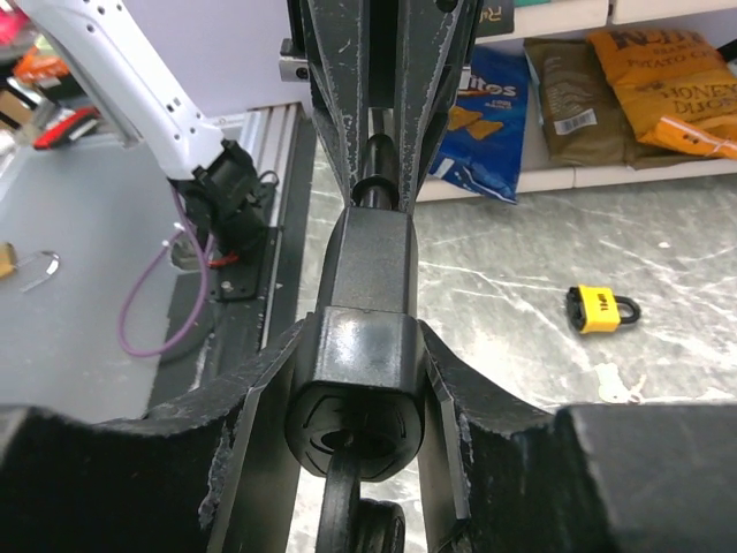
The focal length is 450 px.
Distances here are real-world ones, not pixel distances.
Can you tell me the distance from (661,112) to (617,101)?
0.063 meters

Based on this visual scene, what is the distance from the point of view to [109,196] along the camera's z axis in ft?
2.357

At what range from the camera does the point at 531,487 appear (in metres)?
0.041

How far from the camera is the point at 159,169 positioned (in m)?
0.737

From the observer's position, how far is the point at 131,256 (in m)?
0.631

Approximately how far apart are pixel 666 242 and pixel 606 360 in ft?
0.573

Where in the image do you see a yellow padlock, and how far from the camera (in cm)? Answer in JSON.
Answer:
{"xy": [601, 309], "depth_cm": 45.3}

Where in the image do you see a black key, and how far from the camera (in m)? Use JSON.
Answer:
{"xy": [337, 507], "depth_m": 0.081}

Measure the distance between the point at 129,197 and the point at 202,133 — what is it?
31.4 cm

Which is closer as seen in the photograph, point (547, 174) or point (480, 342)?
point (480, 342)

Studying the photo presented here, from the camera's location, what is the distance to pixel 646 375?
43.7cm

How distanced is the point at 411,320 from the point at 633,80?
641 mm

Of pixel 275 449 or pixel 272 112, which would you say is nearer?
pixel 275 449

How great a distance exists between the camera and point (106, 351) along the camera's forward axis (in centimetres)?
54.4

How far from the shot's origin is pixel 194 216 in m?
0.525

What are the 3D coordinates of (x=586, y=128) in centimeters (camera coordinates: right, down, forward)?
(26.1, -18.1, 56.0)

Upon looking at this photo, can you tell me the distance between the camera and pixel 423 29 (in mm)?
132

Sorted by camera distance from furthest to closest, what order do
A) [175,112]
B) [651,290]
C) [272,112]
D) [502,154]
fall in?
[272,112] > [502,154] > [651,290] > [175,112]

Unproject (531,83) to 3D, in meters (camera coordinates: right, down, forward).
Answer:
(0.230, -0.283, 0.670)
